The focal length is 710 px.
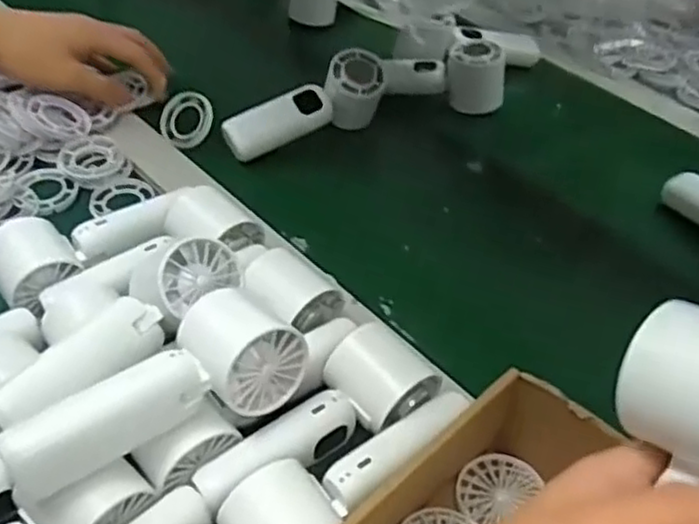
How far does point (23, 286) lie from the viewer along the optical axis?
18.49 inches

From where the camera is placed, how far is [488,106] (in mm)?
721

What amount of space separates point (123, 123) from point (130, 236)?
7.33 inches

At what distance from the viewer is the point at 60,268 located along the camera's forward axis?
0.479 meters

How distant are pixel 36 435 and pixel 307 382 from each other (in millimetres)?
161

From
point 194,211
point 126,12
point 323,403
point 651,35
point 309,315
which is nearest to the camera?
point 323,403

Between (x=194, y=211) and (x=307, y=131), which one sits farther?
(x=307, y=131)

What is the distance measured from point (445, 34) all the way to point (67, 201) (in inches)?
16.75

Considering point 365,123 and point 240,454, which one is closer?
point 240,454

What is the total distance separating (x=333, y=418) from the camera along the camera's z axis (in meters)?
0.412

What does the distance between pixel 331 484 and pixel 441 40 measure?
534 mm

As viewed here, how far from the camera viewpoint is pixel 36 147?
621 millimetres

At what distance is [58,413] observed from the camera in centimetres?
34.6

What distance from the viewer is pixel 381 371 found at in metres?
0.443

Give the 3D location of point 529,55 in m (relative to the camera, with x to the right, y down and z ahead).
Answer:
(0.198, -0.228, 0.785)

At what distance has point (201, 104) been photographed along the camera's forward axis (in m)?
0.649

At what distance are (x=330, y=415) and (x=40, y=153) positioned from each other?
383 millimetres

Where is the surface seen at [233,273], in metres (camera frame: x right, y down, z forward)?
(-0.072, 0.007, 0.442)

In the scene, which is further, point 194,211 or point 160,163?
point 160,163

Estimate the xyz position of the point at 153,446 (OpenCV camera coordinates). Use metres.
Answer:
(-0.104, 0.098, 0.377)

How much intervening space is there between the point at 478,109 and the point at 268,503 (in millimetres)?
480

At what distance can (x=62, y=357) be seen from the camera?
1.272 feet

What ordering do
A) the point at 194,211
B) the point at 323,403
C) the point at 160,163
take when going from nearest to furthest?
the point at 323,403
the point at 194,211
the point at 160,163
